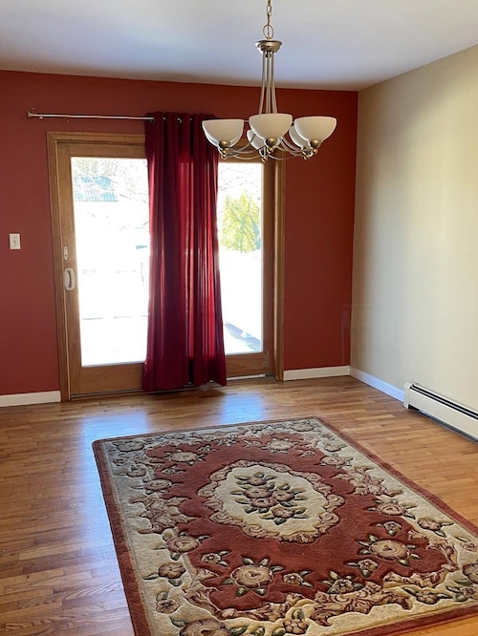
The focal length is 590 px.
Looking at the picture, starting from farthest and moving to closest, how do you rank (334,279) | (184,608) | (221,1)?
(334,279)
(221,1)
(184,608)

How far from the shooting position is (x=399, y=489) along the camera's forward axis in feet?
10.9

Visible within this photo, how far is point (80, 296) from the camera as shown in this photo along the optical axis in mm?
4982

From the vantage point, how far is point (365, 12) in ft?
10.4

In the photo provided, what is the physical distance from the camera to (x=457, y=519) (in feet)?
9.80

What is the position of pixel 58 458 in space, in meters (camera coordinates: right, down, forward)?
(-1.15, 0.90, 3.80)

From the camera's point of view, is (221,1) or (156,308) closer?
(221,1)

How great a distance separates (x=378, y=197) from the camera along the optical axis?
203 inches

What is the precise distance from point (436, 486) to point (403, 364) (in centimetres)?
165

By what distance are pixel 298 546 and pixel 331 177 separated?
3.59 meters

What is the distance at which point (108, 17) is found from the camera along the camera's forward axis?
10.6ft

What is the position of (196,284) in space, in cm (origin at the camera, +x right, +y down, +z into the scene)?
(-36, -29, 506)

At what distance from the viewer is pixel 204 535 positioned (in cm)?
289

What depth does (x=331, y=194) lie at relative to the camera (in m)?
5.45

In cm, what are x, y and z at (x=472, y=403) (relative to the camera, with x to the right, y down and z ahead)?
(161, 59, 408)

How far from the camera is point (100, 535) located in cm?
291

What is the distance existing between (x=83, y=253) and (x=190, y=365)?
1318 mm

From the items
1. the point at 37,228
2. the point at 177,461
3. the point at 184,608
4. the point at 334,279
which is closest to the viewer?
the point at 184,608

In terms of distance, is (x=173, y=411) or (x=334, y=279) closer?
(x=173, y=411)

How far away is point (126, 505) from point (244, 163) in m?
3.19

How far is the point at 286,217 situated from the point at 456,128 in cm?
169

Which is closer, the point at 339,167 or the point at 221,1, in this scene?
the point at 221,1

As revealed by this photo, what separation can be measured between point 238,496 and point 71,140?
3.09 metres
